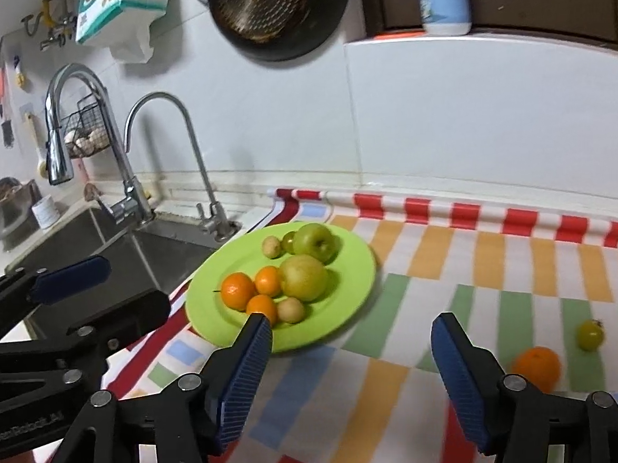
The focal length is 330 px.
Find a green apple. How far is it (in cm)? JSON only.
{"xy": [316, 240], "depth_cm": 36.7}
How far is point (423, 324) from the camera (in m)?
0.295
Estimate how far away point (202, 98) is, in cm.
50.0
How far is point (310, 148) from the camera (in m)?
0.477
